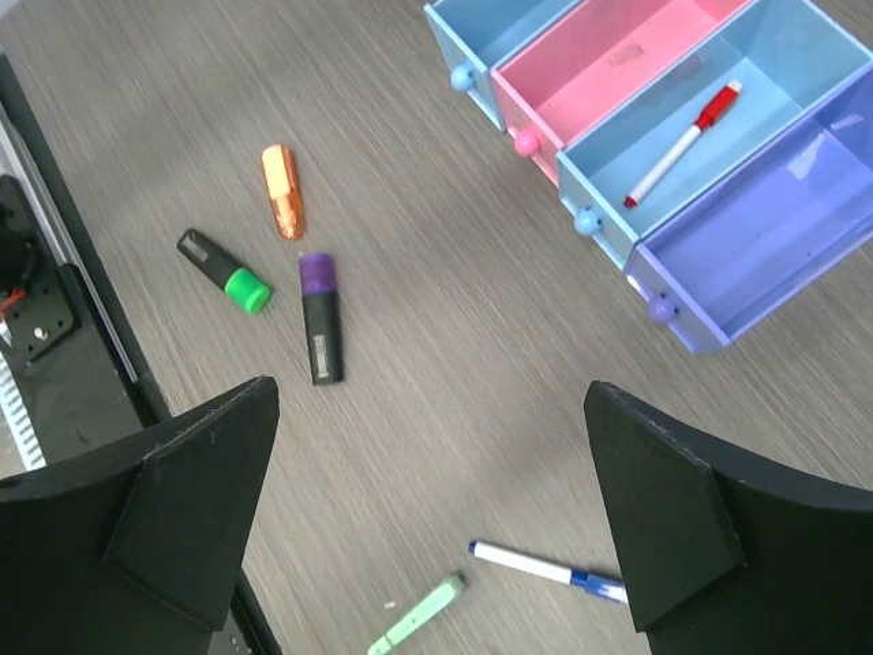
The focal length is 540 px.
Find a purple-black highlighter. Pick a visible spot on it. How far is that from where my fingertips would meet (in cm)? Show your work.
Where the fingertips would meet: pixel (428, 391), depth ≈ 14.9 cm
Purple-black highlighter: pixel (319, 294), depth ≈ 42.5 cm
Ahead = object depth − fingertip depth = 42.5 − 14.9 = 27.6 cm
Right of the fingertips ≈ -9.2 cm
Down from the fingertips ≈ -4.4 cm
Distance = √(ahead² + right² + down²) = √(27.6² + (-9.2)² + (-4.4)²) = 29.4 cm
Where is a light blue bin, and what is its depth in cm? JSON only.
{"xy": [789, 55], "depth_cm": 34.2}
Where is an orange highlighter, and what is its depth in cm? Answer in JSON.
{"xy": [277, 160], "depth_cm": 45.6}
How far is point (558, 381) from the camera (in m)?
0.383
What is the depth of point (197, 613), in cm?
10.1
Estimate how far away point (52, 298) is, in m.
0.500
